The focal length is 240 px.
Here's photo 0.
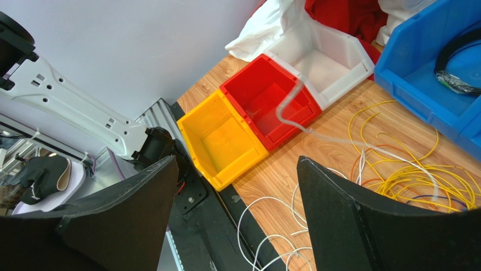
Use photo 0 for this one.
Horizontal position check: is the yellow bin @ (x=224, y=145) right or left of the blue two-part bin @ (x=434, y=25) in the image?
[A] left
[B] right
[A]
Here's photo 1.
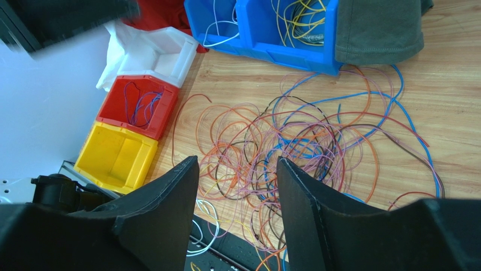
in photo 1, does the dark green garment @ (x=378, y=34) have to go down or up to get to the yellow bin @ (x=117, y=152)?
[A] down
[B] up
[A]
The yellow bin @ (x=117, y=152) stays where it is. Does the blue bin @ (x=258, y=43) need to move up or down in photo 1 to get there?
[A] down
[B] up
[A]
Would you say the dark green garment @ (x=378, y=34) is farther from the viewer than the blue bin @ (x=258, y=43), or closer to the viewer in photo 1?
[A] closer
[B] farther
[A]
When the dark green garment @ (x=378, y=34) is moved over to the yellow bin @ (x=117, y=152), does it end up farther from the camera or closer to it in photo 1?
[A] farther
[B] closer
[A]
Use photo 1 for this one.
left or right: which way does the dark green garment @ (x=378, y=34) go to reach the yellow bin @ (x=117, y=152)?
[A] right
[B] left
[B]
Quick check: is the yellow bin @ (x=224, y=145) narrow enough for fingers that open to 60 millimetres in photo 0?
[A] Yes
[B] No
[B]
